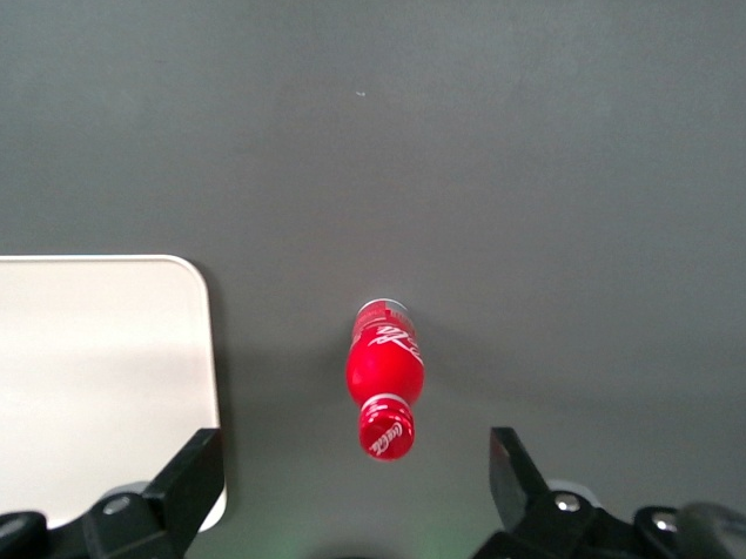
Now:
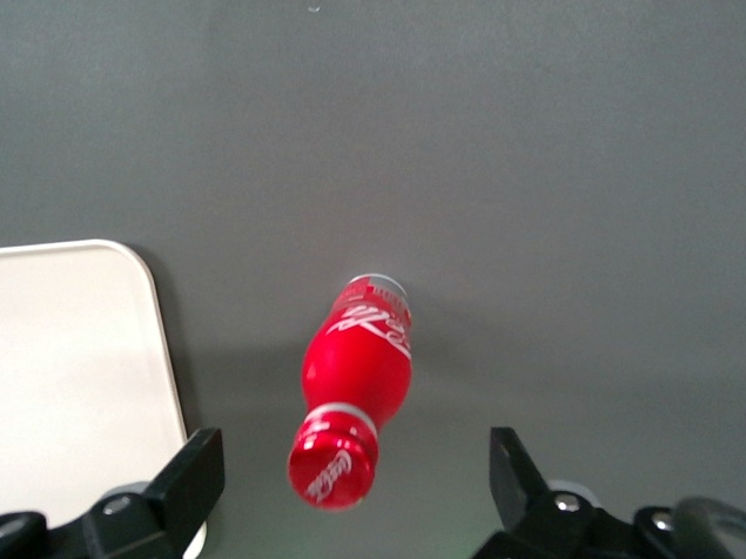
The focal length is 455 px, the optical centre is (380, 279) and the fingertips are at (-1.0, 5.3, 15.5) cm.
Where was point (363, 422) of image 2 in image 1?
[405, 406]
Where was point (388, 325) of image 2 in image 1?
[409, 342]
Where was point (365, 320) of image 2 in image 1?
[395, 337]
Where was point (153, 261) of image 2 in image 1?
[208, 275]
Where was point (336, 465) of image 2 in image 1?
[392, 431]
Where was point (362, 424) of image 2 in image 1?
[405, 407]
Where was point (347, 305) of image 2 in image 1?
[376, 325]
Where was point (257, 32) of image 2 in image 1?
[314, 106]
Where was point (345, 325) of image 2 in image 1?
[381, 341]
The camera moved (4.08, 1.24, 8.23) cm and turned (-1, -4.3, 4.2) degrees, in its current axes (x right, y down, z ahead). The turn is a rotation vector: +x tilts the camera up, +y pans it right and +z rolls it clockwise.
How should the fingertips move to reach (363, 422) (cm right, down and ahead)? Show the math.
Same point in image 1: (405, 406)
Lens distortion: small
With the camera's turn undone = (405, 406) rotated by (1, 4.3, -4.2) degrees = (448, 395)
Parallax in x = 448 - 363 = 85 px
Pixels from centre = 448 - 380 = 68 px
Depth = (focal length · move right - pixels from centre · move ahead) / parallax = (455 · 4.08 - 68 · 8.23) / 85 = (1856.4 - 559.64) / 85 = 1296.76 / 85 = 15.3 cm
Right of the camera = (x - centre x) · depth / focal length = (363 - 380) · 15.3 / 455 = -0.6 cm
Down from the camera = (y - centre y) · depth / focal length = (422 - 279) · 15.3 / 455 = 4.8 cm
Offset = (right, down, depth) - fingertips = (-0.6, 4.8, 15.3) - (-1.0, 5.3, 15.5) = (0.4, -0.5, -0.2) cm
Would the fingertips close on that exact spot? yes
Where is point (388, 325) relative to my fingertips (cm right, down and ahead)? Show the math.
Same point in image 1: (409, 342)
Lens distortion: small
With the camera's turn undone = (409, 342) rotated by (1, 4.3, -4.2) degrees = (448, 331)
Parallax in x = 448 - 388 = 60 px
Pixels from centre = 448 - 380 = 68 px
Depth = (focal length · move right - pixels from centre · move ahead) / parallax = (455 · 4.08 - 68 · 8.23) / 60 = (1856.4 - 559.64) / 60 = 1296.76 / 60 = 21.6 cm
Right of the camera = (x - centre x) · depth / focal length = (388 - 380) · 21.6 / 455 = 0.4 cm
Down from the camera = (y - centre y) · depth / focal length = (325 - 279) · 21.6 / 455 = 2.2 cm
Offset = (right, down, depth) - fingertips = (0.4, 2.2, 21.6) - (-1.0, 5.3, 15.5) = (1.4, -3.1, 6.1) cm
Would the fingertips close on that exact spot? no
